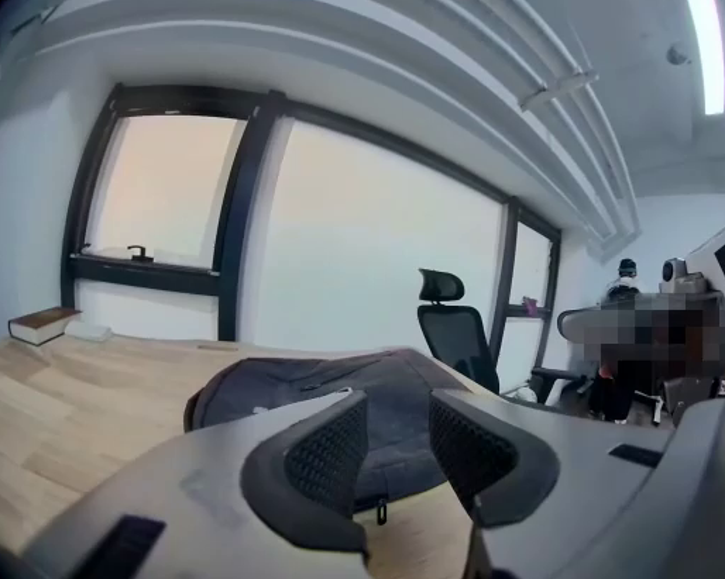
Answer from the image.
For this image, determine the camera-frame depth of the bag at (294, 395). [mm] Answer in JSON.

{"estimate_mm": 346}

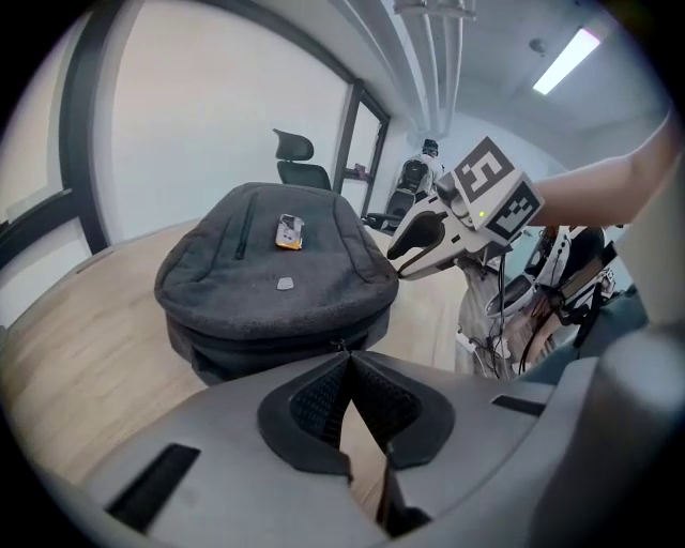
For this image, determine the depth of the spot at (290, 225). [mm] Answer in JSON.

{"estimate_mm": 263}

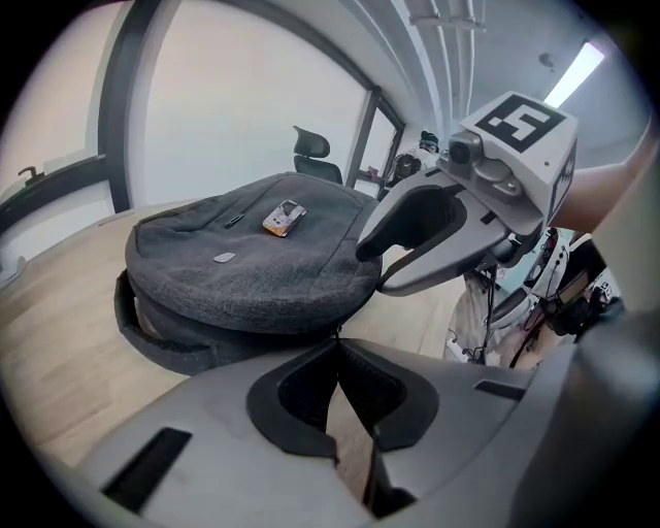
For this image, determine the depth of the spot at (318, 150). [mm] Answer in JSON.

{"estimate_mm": 839}

